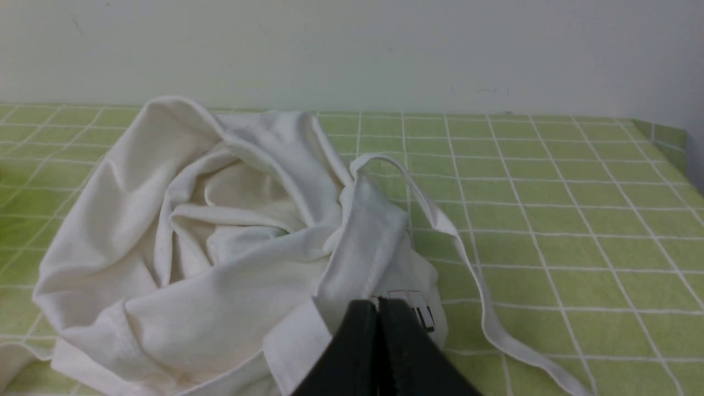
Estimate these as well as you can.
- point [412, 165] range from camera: 47 cm
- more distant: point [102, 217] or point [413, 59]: point [413, 59]
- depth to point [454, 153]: 49 cm
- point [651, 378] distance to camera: 28 cm
